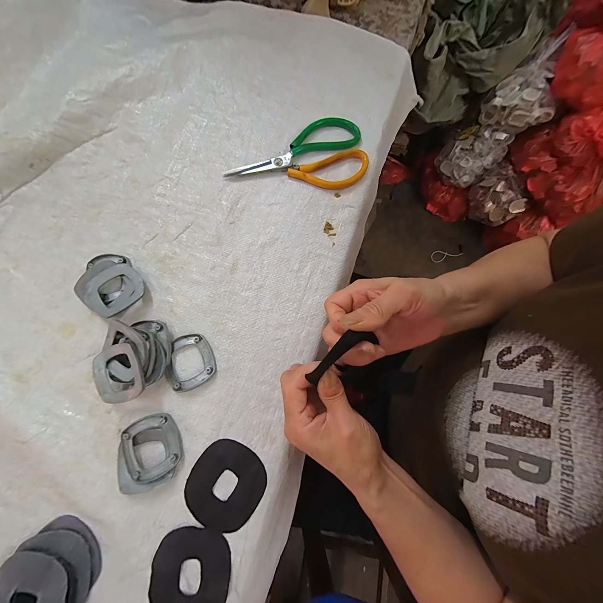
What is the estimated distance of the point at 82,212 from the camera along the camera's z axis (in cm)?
36.0

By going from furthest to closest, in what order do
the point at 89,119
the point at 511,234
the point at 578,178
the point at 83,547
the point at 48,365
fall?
the point at 511,234, the point at 578,178, the point at 89,119, the point at 48,365, the point at 83,547

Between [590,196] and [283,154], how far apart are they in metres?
1.105

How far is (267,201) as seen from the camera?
1.179 feet

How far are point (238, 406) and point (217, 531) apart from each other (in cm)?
12.2

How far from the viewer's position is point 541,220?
960 mm

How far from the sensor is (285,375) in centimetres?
23.3

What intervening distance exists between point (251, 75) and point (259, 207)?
0.231 m

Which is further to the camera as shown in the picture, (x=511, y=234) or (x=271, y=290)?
(x=511, y=234)

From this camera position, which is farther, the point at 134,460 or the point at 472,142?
the point at 472,142

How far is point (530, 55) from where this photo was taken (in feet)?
2.733

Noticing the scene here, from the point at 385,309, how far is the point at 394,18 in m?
0.525

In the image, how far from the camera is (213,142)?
15.04 inches

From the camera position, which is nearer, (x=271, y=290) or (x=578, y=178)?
(x=271, y=290)

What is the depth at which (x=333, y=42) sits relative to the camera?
40.1cm

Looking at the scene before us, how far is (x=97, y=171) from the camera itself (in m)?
0.375

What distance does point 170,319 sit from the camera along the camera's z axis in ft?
1.063

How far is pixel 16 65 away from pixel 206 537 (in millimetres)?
704

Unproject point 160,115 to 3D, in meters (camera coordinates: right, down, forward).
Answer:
(-0.211, -0.278, 0.396)

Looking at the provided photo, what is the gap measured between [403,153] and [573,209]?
617mm

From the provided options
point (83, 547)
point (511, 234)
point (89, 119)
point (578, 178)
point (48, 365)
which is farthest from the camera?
point (511, 234)

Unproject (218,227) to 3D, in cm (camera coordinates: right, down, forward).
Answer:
(-11.0, -9.8, 35.0)

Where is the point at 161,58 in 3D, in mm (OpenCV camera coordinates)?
(-212, -368, 400)
